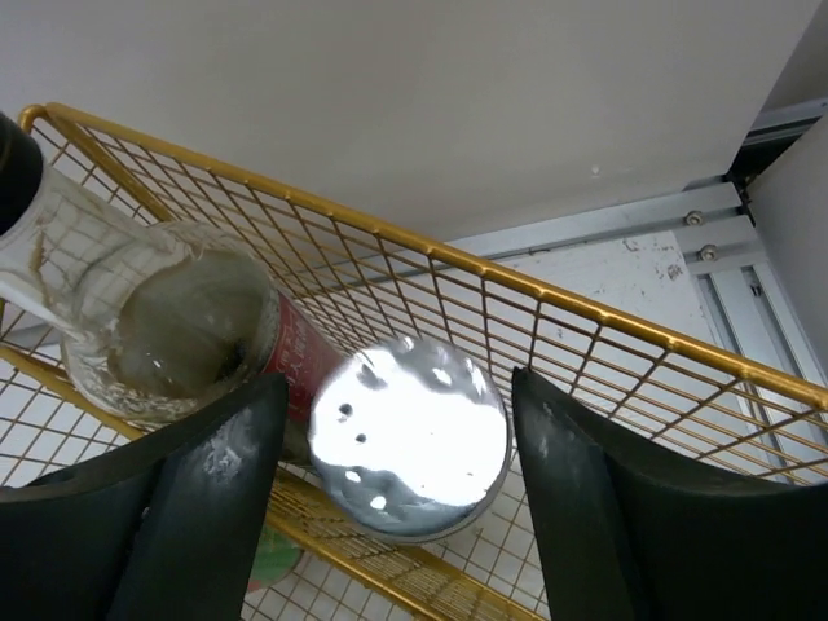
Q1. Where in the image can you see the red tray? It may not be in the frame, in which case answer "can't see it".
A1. can't see it

